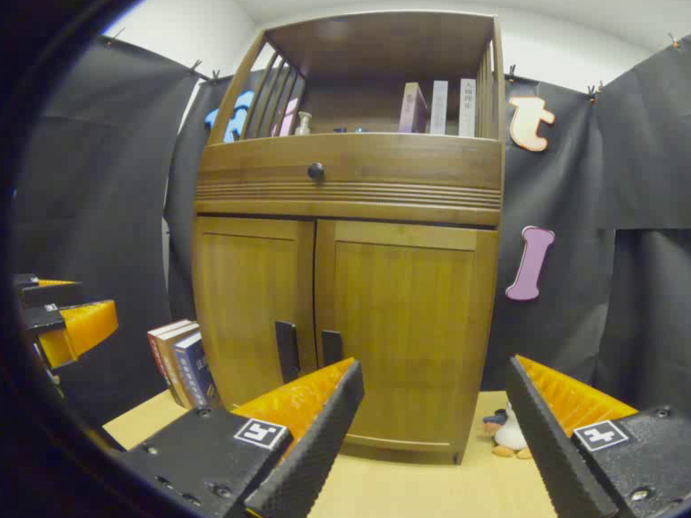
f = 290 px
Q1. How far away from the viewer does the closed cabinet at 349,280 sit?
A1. 17.8 in

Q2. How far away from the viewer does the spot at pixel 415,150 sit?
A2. 15.9 in

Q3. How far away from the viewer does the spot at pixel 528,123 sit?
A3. 32.1 in

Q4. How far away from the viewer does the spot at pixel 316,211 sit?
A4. 17.7 in

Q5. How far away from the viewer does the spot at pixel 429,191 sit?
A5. 15.7 in

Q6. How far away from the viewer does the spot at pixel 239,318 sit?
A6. 20.7 in

